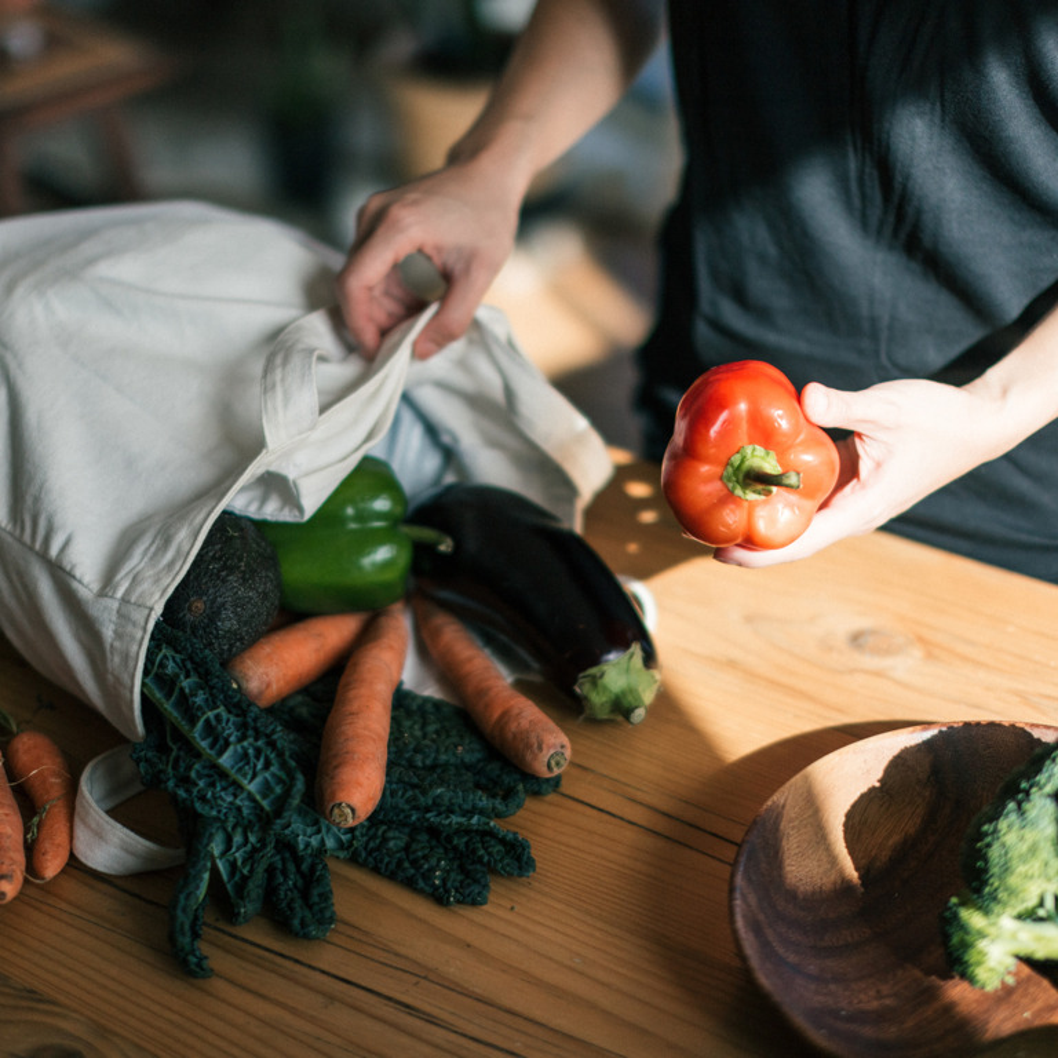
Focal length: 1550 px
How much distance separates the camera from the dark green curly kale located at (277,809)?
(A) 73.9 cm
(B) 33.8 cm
A
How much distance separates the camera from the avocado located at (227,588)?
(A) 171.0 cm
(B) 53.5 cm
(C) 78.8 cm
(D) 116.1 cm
C
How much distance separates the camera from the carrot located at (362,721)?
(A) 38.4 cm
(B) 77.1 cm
B
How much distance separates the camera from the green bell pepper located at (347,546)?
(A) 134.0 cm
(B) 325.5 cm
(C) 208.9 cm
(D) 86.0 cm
D
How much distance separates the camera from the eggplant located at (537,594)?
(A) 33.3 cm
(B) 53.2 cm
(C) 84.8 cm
C
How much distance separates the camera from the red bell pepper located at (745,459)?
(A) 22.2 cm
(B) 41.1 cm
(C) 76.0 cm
C
